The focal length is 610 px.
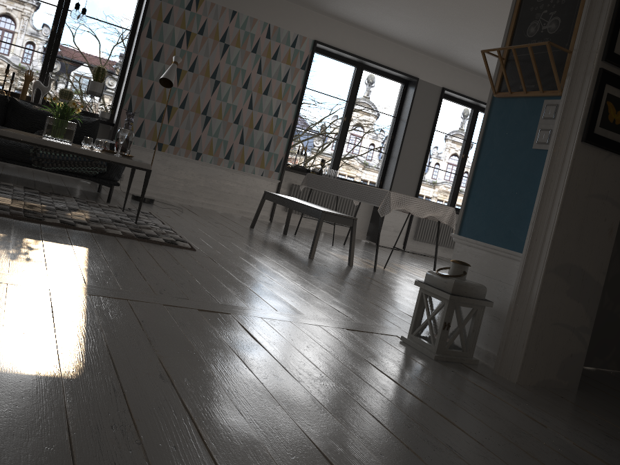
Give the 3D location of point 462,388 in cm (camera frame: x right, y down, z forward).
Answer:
(64, 65, 262)

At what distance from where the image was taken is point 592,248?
2988 millimetres

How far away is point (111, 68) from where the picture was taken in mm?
36067

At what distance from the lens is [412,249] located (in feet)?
32.9

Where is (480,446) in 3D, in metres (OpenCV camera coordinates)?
(0.54, 0.68, 2.00)

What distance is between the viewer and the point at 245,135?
8208 millimetres

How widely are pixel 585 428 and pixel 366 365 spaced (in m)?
0.89

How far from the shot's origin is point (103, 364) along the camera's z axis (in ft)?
6.19

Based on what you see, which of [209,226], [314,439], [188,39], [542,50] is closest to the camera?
[314,439]

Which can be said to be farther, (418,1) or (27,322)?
(418,1)

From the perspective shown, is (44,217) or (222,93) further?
(222,93)

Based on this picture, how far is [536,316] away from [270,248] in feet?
10.2

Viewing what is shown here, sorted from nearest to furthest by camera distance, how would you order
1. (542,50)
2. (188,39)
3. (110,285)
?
(110,285) → (542,50) → (188,39)

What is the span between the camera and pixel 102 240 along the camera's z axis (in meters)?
3.91

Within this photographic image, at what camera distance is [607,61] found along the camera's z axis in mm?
2801

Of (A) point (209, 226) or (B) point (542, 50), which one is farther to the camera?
(A) point (209, 226)

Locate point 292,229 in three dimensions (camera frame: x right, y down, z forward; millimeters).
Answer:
(-244, -51, 8355)

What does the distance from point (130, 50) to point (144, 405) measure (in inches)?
266

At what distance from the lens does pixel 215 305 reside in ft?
9.75

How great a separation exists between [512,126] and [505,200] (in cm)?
41

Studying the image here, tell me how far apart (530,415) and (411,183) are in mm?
7196

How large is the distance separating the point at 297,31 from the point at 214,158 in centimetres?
210

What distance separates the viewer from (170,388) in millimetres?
1833
